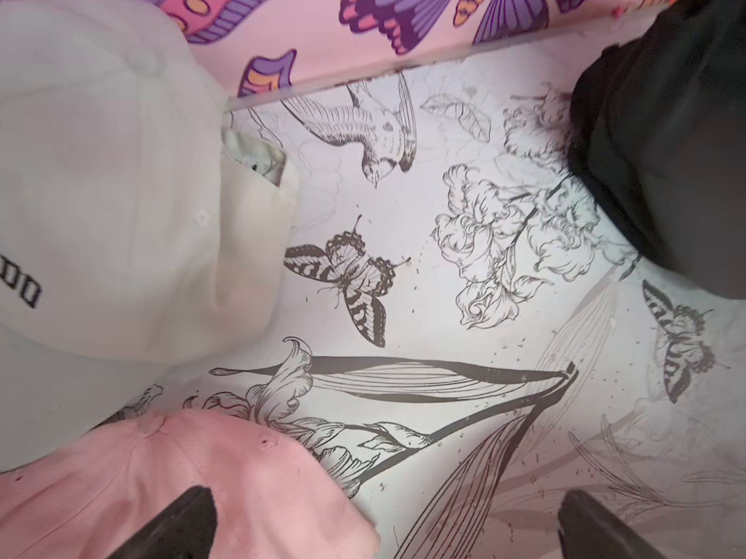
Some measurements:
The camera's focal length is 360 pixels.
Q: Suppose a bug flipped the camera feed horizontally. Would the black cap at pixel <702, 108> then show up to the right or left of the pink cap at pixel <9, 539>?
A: left
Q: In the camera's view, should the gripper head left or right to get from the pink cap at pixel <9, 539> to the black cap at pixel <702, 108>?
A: right
